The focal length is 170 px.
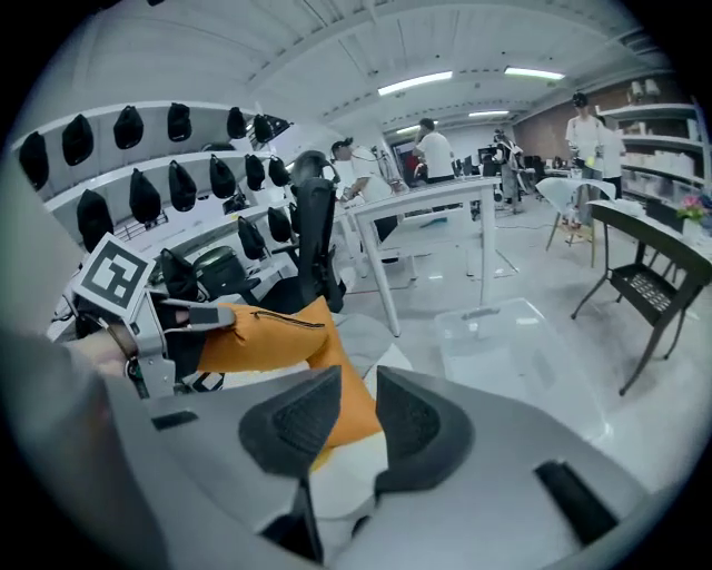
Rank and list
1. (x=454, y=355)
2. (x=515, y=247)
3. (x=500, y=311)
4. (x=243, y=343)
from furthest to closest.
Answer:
1. (x=515, y=247)
2. (x=454, y=355)
3. (x=500, y=311)
4. (x=243, y=343)

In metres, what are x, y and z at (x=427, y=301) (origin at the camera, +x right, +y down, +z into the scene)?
(0.520, 0.129, 1.247)

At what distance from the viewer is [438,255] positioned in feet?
6.035

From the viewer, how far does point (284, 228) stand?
43.41 inches

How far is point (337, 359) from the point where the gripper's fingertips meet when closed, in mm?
464

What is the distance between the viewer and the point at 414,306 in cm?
124.6

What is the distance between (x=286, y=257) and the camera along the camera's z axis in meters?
1.216

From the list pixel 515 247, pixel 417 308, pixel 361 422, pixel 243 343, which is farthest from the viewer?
pixel 515 247

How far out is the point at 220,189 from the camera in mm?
707

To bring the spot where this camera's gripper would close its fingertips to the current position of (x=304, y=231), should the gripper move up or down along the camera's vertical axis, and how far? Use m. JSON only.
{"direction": "up", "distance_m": 0.252}

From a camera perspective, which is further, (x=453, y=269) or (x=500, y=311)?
(x=453, y=269)

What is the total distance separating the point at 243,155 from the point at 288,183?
425 mm

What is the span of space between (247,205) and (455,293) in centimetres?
199.4

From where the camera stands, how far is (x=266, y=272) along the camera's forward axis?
1.024m

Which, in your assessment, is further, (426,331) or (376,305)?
(376,305)

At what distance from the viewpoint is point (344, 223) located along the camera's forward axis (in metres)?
1.701

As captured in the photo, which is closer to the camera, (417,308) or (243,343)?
(243,343)

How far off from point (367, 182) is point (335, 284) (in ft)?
3.908

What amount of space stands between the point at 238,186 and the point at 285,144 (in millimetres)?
3439

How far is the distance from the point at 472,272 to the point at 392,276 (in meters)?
0.791

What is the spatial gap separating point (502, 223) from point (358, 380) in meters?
3.024

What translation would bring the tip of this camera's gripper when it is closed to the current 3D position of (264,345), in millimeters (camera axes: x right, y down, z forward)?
(-152, 48, 138)

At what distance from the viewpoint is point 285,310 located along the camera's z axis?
2.795ft

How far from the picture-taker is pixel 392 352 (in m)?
0.610

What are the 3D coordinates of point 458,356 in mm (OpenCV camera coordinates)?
(509, 376, 759)

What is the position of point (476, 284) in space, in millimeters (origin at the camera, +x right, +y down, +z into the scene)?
(941, 0, 1204)

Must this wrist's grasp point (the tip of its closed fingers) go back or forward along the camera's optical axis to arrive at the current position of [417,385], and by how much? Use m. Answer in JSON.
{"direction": "back", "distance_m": 0.030}
